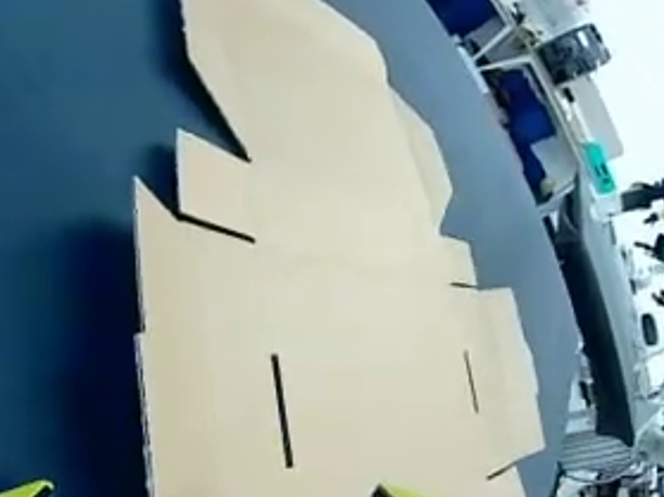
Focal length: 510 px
(1) Could you check if pixel 479,72 is closer to the camera than 2 meters? Yes or no?
Solution: no
(2) I'd like the distance from the camera to pixel 289,179.
Solution: Pixel 289,179 sits about 0.241 meters away.
(3) If I'm looking through this camera, how far away is pixel 527,381?
Solution: Maybe 0.413 meters.
(4) Is pixel 517,355 set back farther from the camera than pixel 208,381? Yes or no?
Solution: yes
(5) Tell me which of pixel 79,63 and pixel 158,53 sits nearer to the lens.
Solution: pixel 79,63
